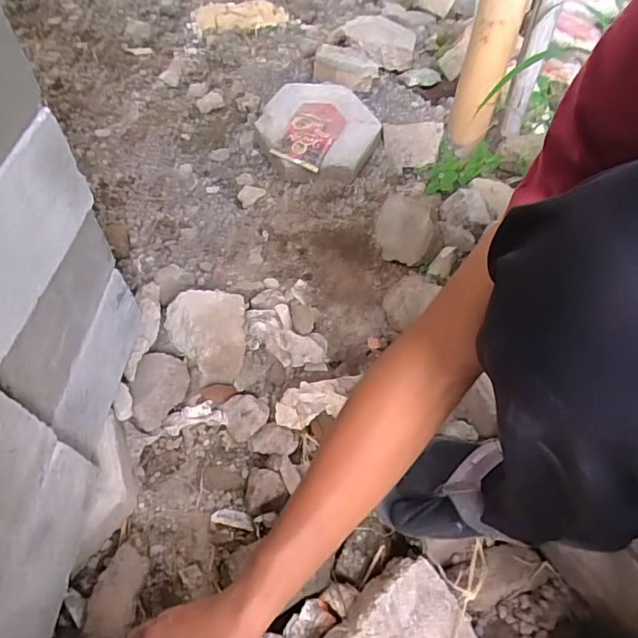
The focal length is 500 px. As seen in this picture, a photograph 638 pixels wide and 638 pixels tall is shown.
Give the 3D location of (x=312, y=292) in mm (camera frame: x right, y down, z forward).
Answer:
(-9, -39, 731)

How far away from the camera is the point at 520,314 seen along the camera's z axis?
0.626 feet

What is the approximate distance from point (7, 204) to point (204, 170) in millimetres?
548

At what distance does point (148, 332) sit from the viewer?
646 mm

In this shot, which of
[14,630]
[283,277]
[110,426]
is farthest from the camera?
[283,277]

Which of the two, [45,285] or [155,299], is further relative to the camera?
[155,299]

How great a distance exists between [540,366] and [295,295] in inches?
21.56

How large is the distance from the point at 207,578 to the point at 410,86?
105.6 cm

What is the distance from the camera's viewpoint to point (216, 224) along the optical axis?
81.1 cm

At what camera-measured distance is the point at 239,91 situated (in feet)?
3.357

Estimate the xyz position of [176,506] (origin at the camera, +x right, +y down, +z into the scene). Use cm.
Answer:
(-16.0, 21.1, 56.1)

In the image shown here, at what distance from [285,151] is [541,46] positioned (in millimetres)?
497

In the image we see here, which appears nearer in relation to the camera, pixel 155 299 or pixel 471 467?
pixel 471 467

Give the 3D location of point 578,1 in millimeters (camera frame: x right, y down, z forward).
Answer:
(741, -908, 1435)

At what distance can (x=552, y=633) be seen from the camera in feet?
1.657

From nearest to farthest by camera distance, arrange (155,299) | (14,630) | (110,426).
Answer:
(14,630)
(110,426)
(155,299)

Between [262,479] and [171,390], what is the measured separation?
0.160m

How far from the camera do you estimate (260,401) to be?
65.2 centimetres

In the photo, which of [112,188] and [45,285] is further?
[112,188]

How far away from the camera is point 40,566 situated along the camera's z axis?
0.426 metres

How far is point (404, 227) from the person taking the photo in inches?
29.91

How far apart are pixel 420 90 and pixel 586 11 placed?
2.485ft

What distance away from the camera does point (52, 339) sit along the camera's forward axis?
0.450 meters
